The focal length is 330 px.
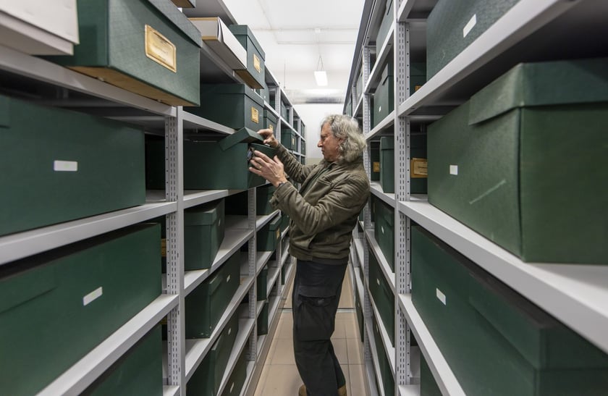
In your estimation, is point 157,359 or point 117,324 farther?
point 157,359

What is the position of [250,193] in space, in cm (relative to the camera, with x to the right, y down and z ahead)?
(-35, -3, 216)

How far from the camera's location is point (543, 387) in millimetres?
471

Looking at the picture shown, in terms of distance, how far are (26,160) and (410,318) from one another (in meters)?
1.05

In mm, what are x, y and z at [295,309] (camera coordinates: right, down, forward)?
(-44, 586, 1742)

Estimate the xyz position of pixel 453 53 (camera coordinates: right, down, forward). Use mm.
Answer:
(348, -336, 772)

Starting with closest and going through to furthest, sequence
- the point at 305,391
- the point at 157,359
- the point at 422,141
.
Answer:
the point at 157,359 < the point at 422,141 < the point at 305,391

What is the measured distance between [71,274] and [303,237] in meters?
1.14

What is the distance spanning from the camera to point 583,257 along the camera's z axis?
1.53 feet

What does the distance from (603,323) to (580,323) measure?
30mm

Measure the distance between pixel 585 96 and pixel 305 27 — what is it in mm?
4717

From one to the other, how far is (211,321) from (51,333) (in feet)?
2.79

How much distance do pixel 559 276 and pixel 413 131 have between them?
1628 millimetres

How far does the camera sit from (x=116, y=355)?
2.54 feet

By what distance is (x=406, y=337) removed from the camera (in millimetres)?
1224

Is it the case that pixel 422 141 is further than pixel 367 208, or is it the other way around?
pixel 367 208

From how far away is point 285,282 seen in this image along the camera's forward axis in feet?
12.7

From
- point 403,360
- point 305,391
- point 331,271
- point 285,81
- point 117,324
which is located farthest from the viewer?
point 285,81

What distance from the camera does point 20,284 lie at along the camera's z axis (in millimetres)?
570

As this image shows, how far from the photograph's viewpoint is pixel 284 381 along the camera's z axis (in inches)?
89.3

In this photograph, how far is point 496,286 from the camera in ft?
2.04

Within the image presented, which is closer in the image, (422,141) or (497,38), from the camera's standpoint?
(497,38)

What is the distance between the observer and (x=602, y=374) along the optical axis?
0.47m
